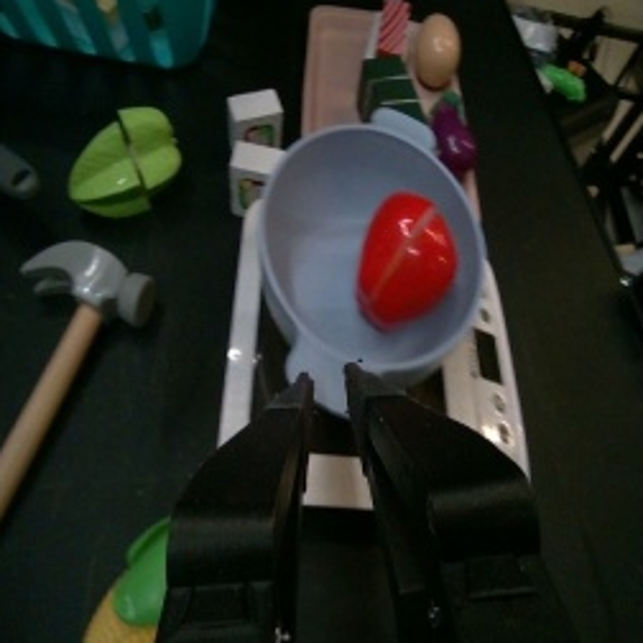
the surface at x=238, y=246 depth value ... 29.9 cm
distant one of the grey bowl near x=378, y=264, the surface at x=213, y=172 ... the surface at x=213, y=172
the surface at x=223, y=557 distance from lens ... 6.9 cm
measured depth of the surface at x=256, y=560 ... 6.9 cm
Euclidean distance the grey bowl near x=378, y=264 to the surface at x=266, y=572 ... 15.8 cm
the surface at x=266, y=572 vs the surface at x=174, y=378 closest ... the surface at x=266, y=572
